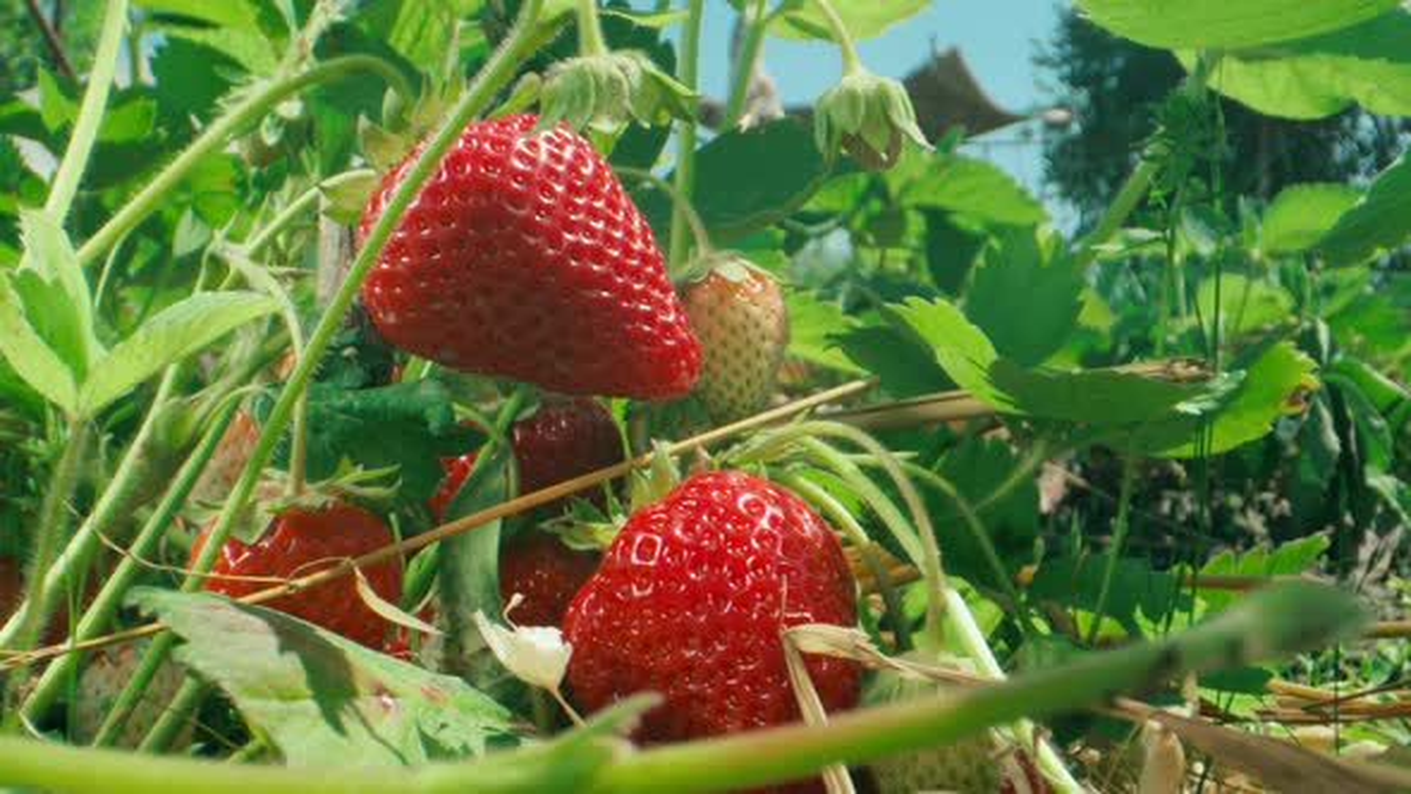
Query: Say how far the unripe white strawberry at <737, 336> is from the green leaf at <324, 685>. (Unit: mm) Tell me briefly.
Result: About 100 mm.
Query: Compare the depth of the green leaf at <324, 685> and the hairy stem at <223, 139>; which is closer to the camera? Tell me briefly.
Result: The closer one is the green leaf.
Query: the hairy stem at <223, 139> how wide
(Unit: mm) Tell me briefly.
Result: Something like 4 mm.
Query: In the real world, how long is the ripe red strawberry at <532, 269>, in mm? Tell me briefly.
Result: Best guess, 47 mm.
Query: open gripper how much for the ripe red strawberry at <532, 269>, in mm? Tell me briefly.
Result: 32 mm wide.
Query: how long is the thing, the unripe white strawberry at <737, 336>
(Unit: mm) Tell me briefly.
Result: 23 mm, roughly.
